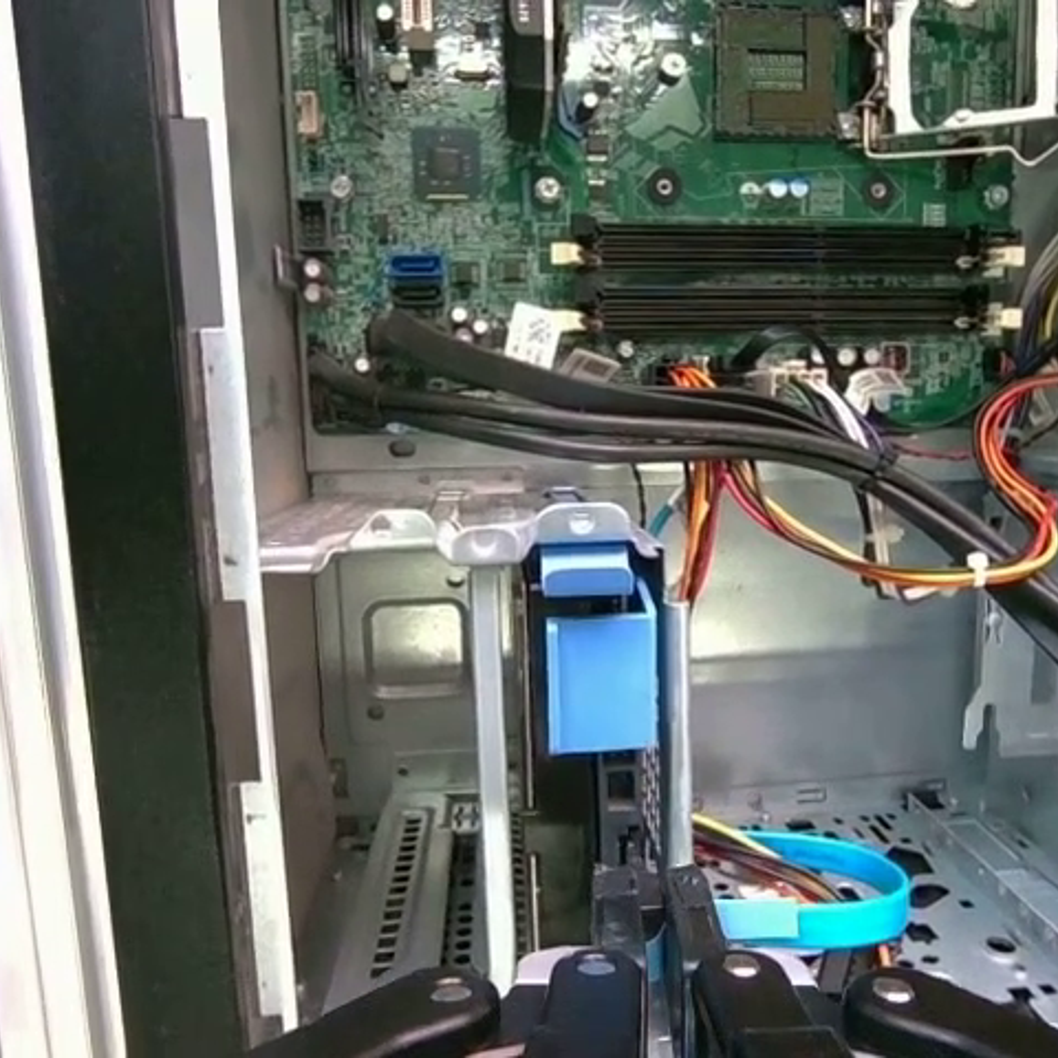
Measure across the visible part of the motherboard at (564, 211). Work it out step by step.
Real size ≈ 24.2 cm
Edge pixels: (294, 211), (1006, 211)
Apparent size = 1006 - 294 = 712 px
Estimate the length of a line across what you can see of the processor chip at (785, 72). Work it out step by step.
Real size ≈ 4.2 cm
Edge pixels: (715, 72), (838, 72)
Apparent size = 838 - 715 = 123 px
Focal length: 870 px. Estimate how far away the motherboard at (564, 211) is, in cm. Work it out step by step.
Depth = focal length · real size / apparent size = 870 · 24.2 / 712 = 29.6 cm
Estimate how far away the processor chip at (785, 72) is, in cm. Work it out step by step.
Depth = focal length · real size / apparent size = 870 · 4.2 / 123 = 29.7 cm
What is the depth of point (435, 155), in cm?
28.1
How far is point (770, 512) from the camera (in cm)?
24.6
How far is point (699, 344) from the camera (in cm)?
29.8
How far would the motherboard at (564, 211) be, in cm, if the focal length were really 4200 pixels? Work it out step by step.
Depth = focal length · real size / apparent size = 4200 · 24.2 / 712 = 142.8 cm
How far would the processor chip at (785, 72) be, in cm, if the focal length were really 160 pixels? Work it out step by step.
Depth = focal length · real size / apparent size = 160 · 4.2 / 123 = 5.5 cm
